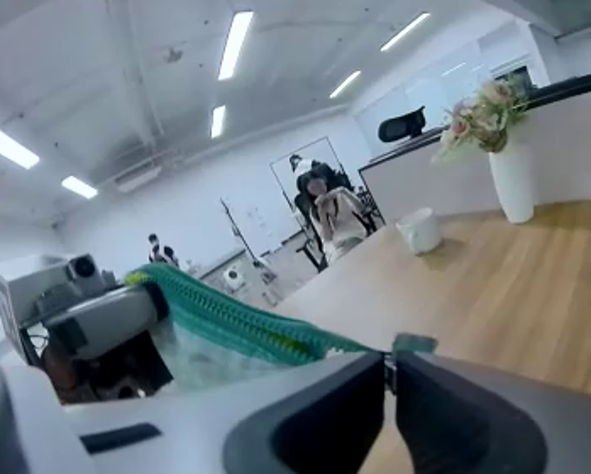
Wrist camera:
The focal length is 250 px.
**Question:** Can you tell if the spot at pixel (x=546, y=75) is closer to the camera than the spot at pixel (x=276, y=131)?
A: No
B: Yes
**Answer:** B

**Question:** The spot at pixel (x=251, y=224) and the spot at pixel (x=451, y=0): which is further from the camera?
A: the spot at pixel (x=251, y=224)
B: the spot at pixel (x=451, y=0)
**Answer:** A

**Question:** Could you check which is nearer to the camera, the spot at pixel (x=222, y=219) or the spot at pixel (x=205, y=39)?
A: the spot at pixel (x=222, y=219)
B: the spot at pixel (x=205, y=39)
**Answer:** B

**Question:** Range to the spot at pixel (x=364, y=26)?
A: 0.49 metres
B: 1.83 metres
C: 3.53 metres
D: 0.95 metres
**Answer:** C

